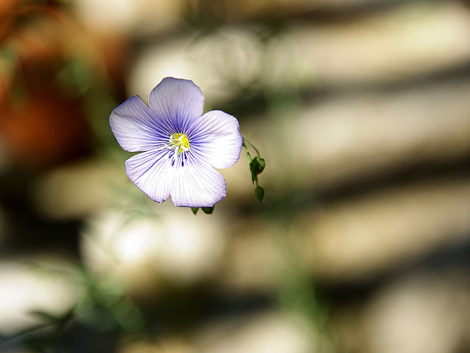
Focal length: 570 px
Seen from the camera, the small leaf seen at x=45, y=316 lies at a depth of 159 mm.
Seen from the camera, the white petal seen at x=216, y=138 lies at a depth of 119 mm.
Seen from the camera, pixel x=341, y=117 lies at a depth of 224 mm.
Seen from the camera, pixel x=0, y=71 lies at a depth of 196 mm.
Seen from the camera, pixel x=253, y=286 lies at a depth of 225 mm.
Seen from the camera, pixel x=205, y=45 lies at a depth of 212 mm.
